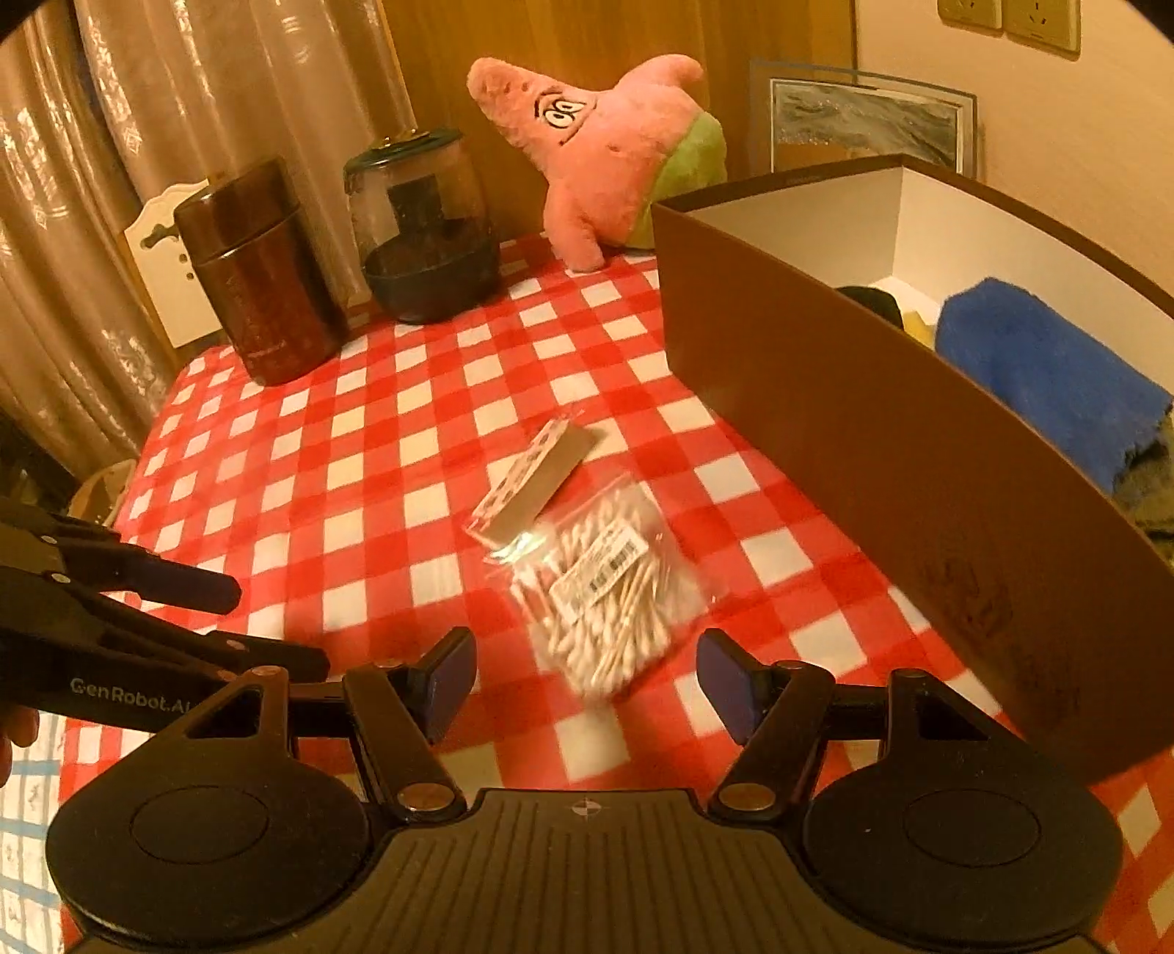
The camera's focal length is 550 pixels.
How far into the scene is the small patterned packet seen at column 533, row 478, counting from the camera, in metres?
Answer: 0.286 metres
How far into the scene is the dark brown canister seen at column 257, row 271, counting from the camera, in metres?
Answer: 0.357 metres
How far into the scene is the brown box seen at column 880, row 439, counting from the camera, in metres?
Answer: 0.195 metres
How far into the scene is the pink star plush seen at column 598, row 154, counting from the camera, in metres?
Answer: 0.377 metres
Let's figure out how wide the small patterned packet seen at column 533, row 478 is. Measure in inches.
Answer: 1.1 inches
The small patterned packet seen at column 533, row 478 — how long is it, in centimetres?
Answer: 8.4 centimetres
